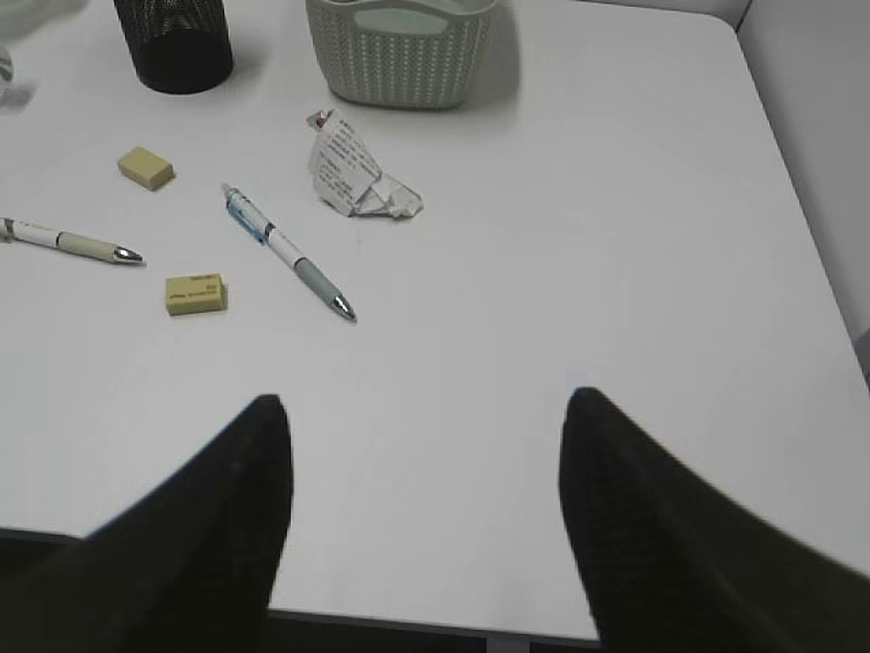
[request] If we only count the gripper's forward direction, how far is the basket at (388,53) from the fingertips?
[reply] 16 inches.
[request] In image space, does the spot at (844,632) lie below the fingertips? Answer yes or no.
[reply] Yes.
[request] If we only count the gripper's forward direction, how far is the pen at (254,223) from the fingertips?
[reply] 13 inches.
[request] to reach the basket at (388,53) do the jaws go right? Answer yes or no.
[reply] No.
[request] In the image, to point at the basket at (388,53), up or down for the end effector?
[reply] Up.
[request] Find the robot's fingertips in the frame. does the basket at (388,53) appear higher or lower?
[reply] Higher.
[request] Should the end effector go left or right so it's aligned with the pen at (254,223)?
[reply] Left.
